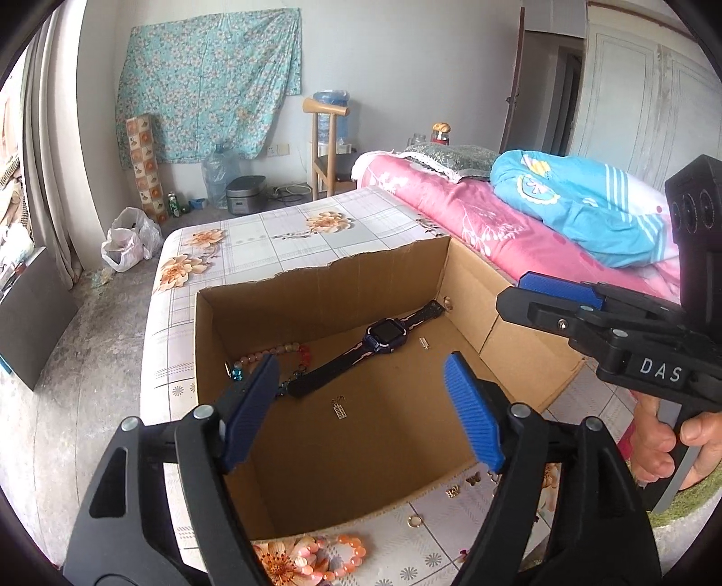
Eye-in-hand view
Who's farther from the camera here, the open cardboard box at (325,275) or the surface at (228,131)?
the surface at (228,131)
i need the depth for the dark watch at (384,336)
13.0 inches
How far are the open cardboard box at (325,275) and the dark watch at (384,336) from each other?
4.2 inches
What's the camera depth reading for the surface at (395,291)?
13.7 inches
Tell me the distance between the surface at (395,291) and the surface at (365,488).
9.1 inches
